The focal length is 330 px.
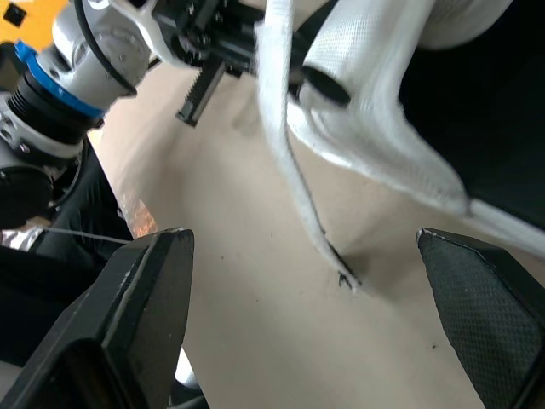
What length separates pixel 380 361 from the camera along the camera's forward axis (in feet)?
0.398

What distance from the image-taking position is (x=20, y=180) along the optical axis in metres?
0.242

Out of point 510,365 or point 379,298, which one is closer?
point 510,365

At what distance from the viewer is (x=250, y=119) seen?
237 millimetres

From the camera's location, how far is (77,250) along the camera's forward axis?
0.885 metres

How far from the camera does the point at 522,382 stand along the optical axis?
0.197 feet

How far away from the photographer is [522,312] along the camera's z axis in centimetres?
5.9

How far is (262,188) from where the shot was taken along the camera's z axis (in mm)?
201

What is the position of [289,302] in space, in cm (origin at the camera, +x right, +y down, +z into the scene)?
(0.8, 4.5, 15.7)

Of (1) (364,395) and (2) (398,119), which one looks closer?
(2) (398,119)

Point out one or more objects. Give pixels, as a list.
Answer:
- loose strap [281, 145]

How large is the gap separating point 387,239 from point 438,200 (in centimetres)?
2.8

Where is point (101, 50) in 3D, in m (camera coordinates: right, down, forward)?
(-0.114, -0.104, 0.221)

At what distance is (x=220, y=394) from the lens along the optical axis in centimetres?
16.4

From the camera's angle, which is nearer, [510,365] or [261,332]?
[510,365]

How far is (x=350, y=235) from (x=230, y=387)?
93 mm

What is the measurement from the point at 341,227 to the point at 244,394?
0.089m

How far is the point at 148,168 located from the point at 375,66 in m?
0.275
